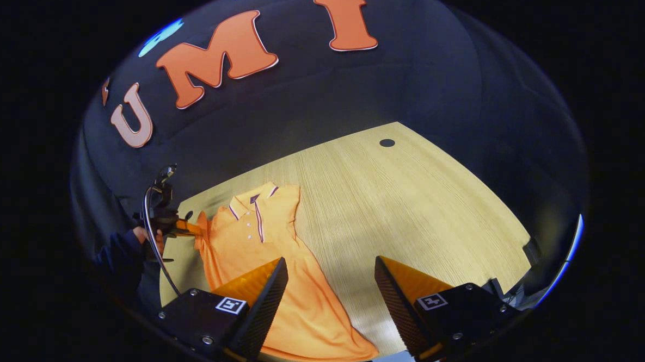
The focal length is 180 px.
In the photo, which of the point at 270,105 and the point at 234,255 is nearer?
the point at 234,255

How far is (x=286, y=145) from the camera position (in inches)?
24.54

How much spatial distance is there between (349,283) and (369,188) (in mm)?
252

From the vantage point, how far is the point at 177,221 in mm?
306

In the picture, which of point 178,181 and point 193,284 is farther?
point 178,181

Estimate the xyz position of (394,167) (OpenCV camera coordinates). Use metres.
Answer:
(0.197, -0.043, 0.446)

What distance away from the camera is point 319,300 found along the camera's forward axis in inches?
9.17

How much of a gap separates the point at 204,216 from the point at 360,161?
54.7cm

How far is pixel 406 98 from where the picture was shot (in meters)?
0.543

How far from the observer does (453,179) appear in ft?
1.140

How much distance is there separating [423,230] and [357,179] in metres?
0.223

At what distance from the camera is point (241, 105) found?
45.4 cm

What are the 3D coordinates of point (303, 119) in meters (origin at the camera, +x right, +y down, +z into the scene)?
(-0.063, -0.238, 0.557)

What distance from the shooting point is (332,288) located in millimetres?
252

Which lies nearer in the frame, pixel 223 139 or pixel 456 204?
pixel 456 204

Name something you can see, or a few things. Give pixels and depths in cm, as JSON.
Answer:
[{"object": "dark booth wall", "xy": [357, 86], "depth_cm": 49.2}, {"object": "shirt", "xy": [268, 256], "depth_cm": 32.4}]

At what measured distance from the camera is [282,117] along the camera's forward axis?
1.750 feet

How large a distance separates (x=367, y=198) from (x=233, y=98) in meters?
0.503
